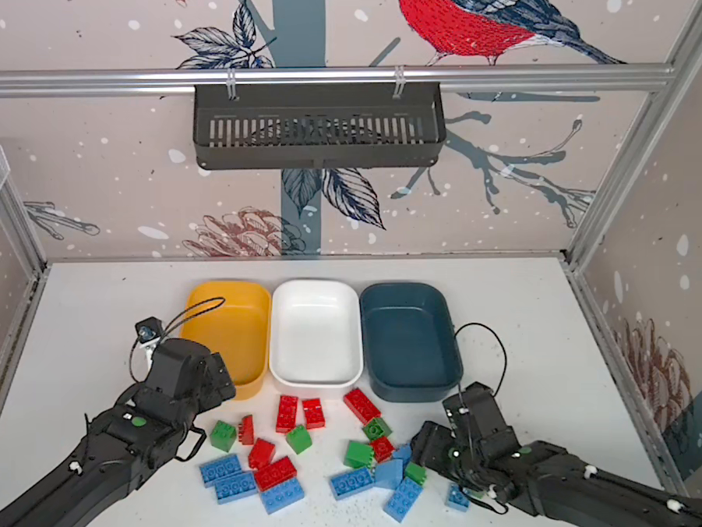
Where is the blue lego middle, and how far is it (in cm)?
(346, 484), 89.2 cm
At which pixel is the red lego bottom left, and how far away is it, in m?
(280, 471), 0.908 m
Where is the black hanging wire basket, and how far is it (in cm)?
(253, 126), 108.2 cm
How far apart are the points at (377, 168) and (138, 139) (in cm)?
46.5
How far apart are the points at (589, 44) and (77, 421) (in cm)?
106.9
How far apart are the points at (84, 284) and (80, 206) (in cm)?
16.4
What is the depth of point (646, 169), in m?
1.05
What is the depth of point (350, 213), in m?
1.21
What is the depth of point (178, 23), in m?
0.91
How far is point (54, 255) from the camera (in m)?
1.26
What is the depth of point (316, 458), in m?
0.94
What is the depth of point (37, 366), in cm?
106.8
